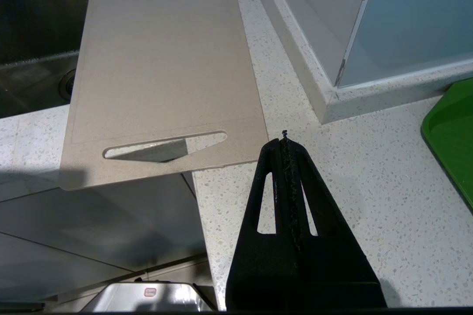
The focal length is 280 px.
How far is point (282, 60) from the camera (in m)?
0.43
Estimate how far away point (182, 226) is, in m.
0.59
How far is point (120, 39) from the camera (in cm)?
46.1
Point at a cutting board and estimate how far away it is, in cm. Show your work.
Location: (166, 84)
Edges: (72, 96), (252, 68)
Span in pixels = √((252 - 72)² + (96 - 68)²) = 182 px
Actual span ≈ 26.7 cm
Distance = focal length · actual span / span in pixels = 280 · 26.7 / 182 = 41.1 cm
